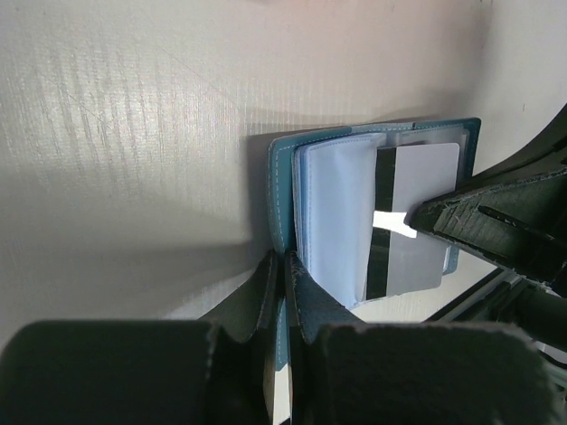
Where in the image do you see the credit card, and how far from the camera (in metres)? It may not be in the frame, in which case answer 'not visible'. 423,175, 0.178 m
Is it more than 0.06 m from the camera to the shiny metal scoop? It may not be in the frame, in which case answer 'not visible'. not visible
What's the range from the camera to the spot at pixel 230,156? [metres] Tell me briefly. It's roughly 0.127 m from the lens.
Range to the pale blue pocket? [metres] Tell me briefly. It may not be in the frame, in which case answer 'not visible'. About 0.153 m from the camera.
